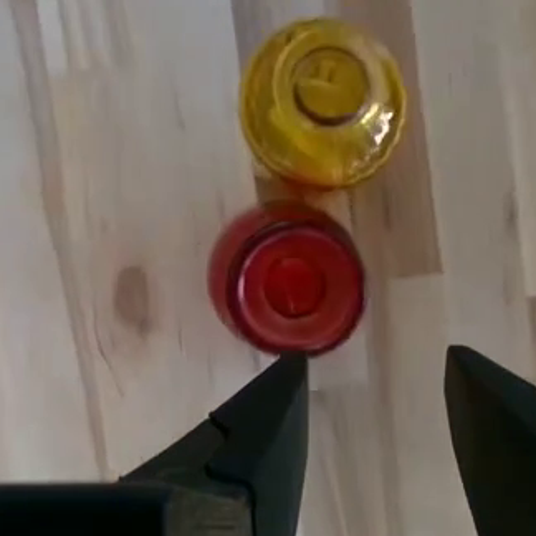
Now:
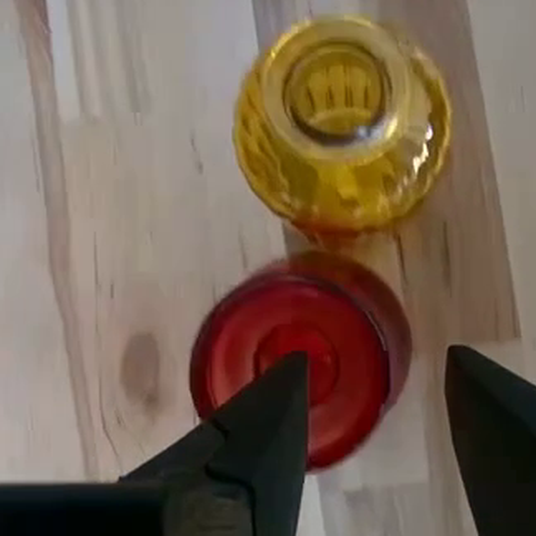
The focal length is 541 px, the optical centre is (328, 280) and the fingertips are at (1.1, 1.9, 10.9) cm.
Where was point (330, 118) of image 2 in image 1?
[320, 102]
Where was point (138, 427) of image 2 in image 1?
[131, 347]
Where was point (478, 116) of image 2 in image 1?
[413, 86]
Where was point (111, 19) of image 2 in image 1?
out of view
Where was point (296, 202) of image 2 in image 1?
[289, 164]
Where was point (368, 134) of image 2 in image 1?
[350, 118]
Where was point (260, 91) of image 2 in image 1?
[270, 79]
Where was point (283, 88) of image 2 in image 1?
[289, 78]
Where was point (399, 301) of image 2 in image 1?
[350, 240]
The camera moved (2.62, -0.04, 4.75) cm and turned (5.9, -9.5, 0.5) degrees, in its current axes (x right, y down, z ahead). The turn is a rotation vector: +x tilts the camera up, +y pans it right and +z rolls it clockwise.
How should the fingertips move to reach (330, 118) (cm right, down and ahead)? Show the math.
Same point in image 1: (320, 102)
Lens distortion: small
Corrected for the turn = (320, 102) rotated by (-5.9, 9.5, -0.5) degrees = (408, 160)
Disparity in x = 408 - 330 = 78 px
Pixels from centre = 408 - 328 = 80 px
Depth = (focal length × move right - pixels from centre × move ahead) / disparity = (541 × 2.62 - 80 × 4.75) / 78 = (1417.42 - 380) / 78 = 1037.42 / 78 = 13.3 cm
Right of the camera = (x - centre x) × depth / focal length = (330 - 328) × 13.3 / 541 = 0.0 cm
Down from the camera = (y - centre y) × depth / focal length = (118 - 280) × 13.3 / 541 = -4.0 cm
From the fingertips = (right, down, depth) - fingertips = (0.0, -4.0, 13.3) - (1.1, 1.9, 10.9) = (-1.1, -5.9, 2.4) cm
Is that point where the fingertips would close? no
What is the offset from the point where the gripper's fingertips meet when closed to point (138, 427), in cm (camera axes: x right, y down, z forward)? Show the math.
Same point in image 1: (131, 347)
Lens distortion: small
Corrected for the turn = (131, 347) rotated by (-5.9, 9.5, -0.5) degrees = (226, 402)
Disparity in x = 226 - 138 = 88 px
Pixels from centre = 226 - 328 = -102 px
Depth = (focal length × move right - pixels from centre × move ahead) / disparity = (541 × 2.62 - (-102) × 4.75) / 88 = (1417.42 - (-484.5)) / 88 = 1901.92 / 88 = 21.6 cm
Right of the camera = (x - centre x) × depth / focal length = (138 - 328) × 21.6 / 541 = -7.6 cm
Down from the camera = (y - centre y) × depth / focal length = (427 - 280) × 21.6 / 541 = 5.9 cm
From the fingertips = (right, down, depth) - fingertips = (-7.6, 5.9, 21.6) - (1.1, 1.9, 10.9) = (-8.7, 4.0, 10.7) cm
Is that point where the fingertips would close? no
